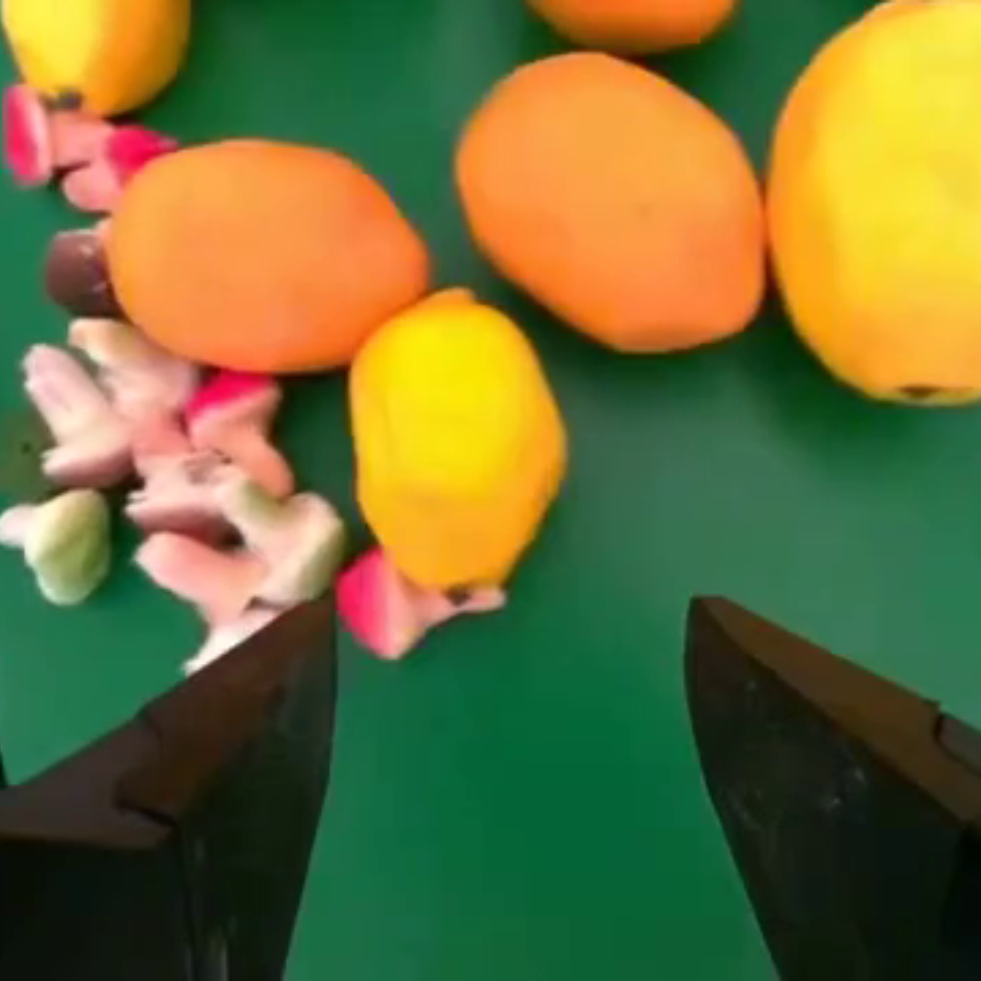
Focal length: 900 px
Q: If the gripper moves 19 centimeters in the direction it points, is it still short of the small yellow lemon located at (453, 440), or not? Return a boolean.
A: false
